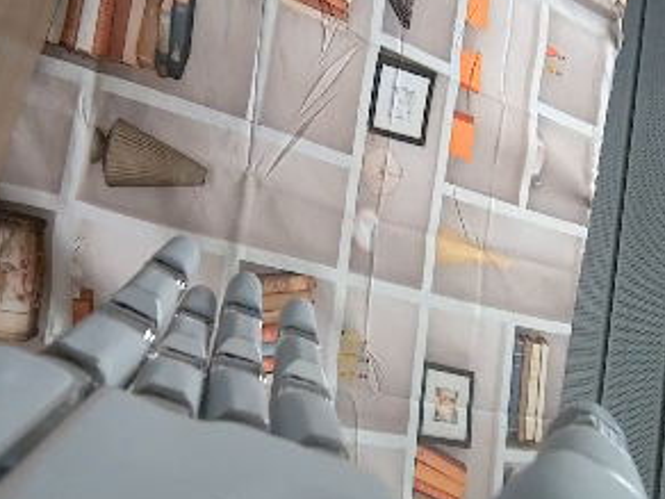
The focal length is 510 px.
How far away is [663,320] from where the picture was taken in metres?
1.47

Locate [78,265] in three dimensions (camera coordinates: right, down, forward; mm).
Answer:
(-294, 18, 572)

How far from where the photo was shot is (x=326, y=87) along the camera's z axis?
2.363 feet

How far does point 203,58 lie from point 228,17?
6.2 cm

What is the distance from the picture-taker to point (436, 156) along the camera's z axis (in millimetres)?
783

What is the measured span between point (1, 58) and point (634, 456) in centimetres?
164.3

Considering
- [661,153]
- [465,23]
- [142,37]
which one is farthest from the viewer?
[661,153]

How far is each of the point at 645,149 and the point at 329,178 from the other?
1436mm

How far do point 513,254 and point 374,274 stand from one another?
25.2 centimetres

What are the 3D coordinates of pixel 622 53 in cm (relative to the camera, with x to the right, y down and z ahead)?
(102.9, -63.5, 192.6)

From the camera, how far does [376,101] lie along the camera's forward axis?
29.56 inches

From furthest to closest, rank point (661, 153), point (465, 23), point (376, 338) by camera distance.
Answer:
point (661, 153), point (465, 23), point (376, 338)

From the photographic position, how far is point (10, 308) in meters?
0.54

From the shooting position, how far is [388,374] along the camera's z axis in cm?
71.8

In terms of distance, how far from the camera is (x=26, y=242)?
559 millimetres

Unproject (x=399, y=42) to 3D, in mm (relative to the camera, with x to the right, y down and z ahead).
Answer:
(95, -275, 773)

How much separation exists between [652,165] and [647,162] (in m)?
0.02

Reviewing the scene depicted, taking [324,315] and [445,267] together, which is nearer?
[324,315]

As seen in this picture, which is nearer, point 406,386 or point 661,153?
point 406,386

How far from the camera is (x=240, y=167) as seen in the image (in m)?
0.66

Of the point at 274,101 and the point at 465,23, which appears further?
the point at 465,23

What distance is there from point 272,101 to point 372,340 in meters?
0.33

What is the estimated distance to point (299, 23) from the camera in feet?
2.33
